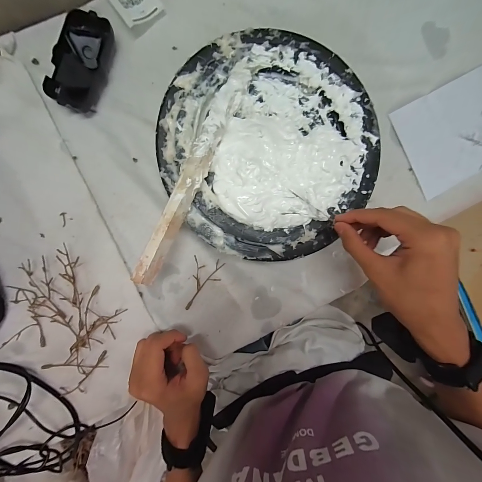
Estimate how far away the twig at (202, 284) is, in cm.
32.8
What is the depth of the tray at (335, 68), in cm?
31.2
